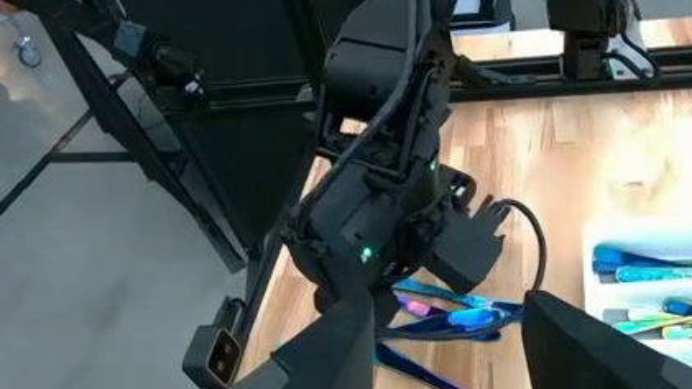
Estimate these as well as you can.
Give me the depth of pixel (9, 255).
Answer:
2.13 meters, roughly.
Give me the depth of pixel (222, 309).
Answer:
0.54 meters, roughly.
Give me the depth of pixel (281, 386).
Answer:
0.07 meters, roughly.
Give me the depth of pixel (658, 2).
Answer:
2.35 meters, roughly.
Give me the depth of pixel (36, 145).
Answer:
2.71 meters, roughly.
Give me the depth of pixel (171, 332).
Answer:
1.67 meters, roughly.
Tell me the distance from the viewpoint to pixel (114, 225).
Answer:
2.11 meters.
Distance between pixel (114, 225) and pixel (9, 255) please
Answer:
About 0.41 meters, straight-line.
